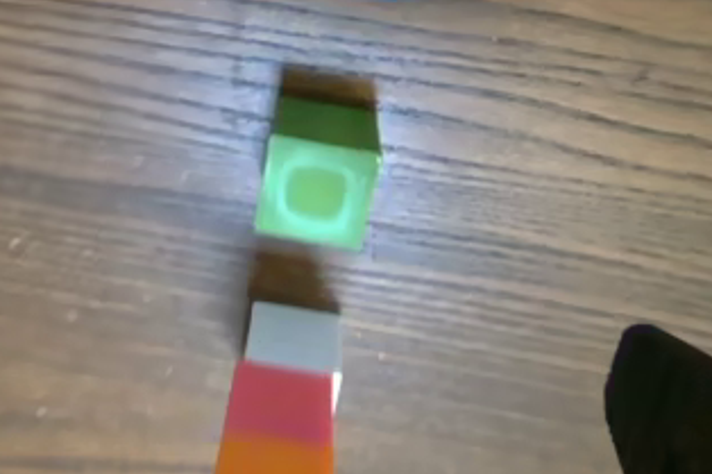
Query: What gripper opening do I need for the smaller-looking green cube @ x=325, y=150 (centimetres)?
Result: About 2.4 cm across.
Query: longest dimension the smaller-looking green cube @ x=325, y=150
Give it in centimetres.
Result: 3.5 cm or so.
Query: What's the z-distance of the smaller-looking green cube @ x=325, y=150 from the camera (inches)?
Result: Maybe 6.5 in.
